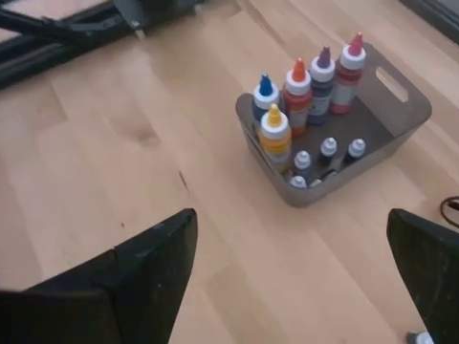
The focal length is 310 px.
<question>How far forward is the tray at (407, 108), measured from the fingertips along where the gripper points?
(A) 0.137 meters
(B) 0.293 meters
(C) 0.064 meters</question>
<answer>B</answer>
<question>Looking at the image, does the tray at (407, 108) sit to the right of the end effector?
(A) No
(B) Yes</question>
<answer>B</answer>
